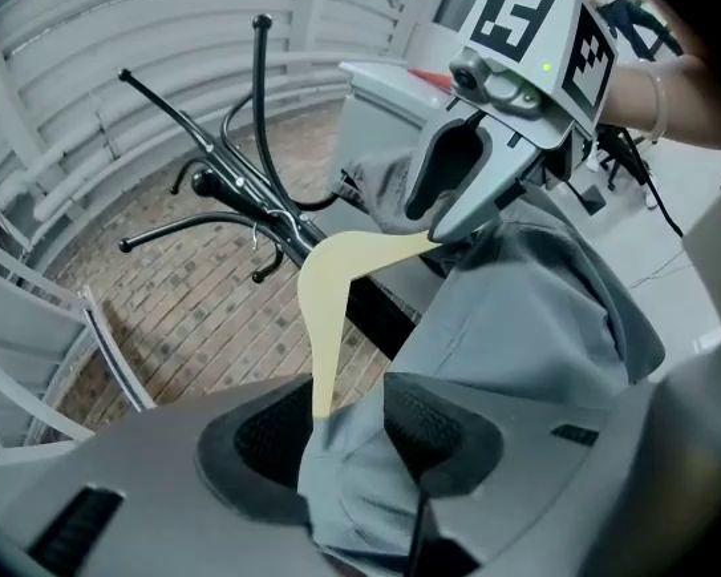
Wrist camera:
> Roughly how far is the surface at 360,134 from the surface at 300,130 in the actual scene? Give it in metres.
approximately 1.161 m
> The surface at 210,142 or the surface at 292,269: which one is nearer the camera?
the surface at 210,142
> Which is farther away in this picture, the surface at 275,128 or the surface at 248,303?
the surface at 275,128
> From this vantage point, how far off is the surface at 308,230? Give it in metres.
approximately 0.221 m
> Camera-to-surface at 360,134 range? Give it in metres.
approximately 0.362 m
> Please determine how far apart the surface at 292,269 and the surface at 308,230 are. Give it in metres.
approximately 0.558 m
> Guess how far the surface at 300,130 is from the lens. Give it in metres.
approximately 1.128 m
